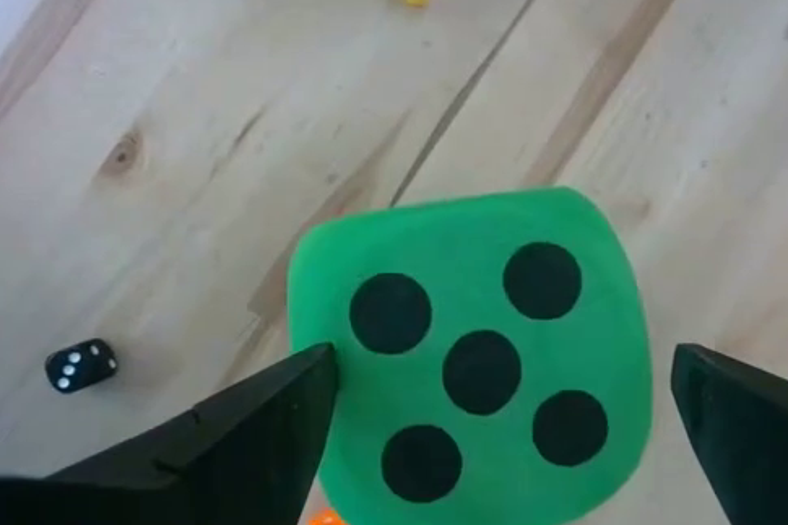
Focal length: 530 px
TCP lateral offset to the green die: Left: 0.3 in.
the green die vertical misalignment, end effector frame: Up: 0.5 in.
